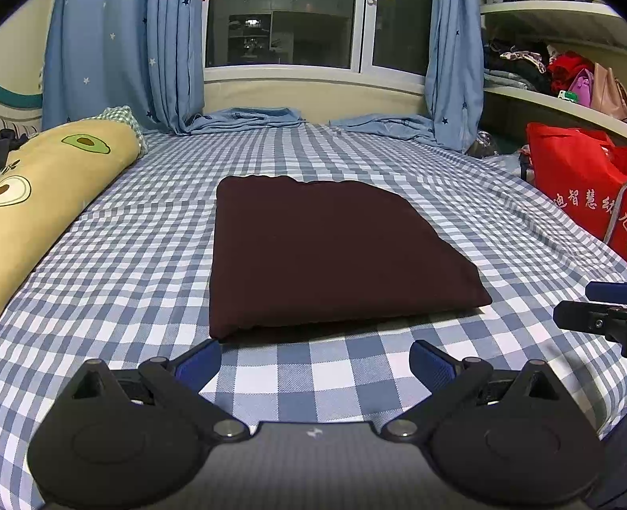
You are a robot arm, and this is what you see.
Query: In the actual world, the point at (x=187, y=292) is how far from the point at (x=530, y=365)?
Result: 30.8 cm
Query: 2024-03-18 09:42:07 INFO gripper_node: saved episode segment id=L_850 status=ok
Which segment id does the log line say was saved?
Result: The saved segment id is L_850.
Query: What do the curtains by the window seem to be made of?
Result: Blue fabric
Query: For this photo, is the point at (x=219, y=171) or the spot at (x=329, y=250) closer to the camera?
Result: the spot at (x=329, y=250)
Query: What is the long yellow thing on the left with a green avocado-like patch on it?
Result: It looks like a long plush pillow or bolster.
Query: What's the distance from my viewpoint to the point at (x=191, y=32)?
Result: 90.7 cm
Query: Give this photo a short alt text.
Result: Robot gripper facing a dark folded cloth on a bed
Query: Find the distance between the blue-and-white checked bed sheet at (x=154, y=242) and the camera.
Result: 38.7 cm
